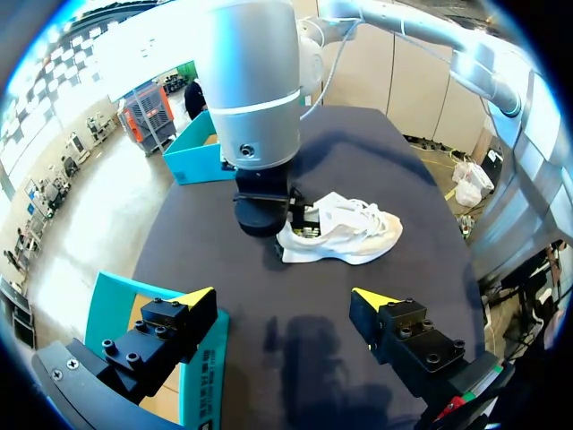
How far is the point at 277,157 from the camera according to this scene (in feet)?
0.632

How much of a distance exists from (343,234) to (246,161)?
21.8cm

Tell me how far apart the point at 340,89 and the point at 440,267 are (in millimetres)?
2191

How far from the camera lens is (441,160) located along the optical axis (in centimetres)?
180.0

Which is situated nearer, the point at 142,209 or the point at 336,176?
the point at 336,176

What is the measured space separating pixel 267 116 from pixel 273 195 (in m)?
0.116

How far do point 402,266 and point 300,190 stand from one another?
340 mm

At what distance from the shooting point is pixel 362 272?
0.372 m

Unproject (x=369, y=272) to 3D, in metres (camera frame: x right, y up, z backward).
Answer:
(0.183, -0.115, -0.370)

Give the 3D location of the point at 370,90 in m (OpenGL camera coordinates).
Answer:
(0.994, 1.503, -1.654)

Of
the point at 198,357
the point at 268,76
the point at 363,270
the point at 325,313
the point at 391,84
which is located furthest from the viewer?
the point at 391,84

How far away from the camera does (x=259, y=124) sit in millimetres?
155

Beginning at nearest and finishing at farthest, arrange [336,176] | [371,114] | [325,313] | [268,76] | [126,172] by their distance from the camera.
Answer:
[268,76], [325,313], [336,176], [371,114], [126,172]

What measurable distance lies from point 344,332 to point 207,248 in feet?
1.208

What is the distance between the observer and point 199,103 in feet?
5.287

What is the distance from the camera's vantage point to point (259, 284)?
381mm

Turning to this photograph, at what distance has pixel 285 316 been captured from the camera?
1.100ft

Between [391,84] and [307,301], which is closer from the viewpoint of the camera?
[307,301]

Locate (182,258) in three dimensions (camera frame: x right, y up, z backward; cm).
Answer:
(-26.4, -10.0, -43.2)

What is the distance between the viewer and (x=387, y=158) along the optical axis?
1.981ft

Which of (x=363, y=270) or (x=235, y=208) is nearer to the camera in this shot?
(x=235, y=208)

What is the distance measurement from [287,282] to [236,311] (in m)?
0.123

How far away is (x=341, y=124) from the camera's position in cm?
77.7
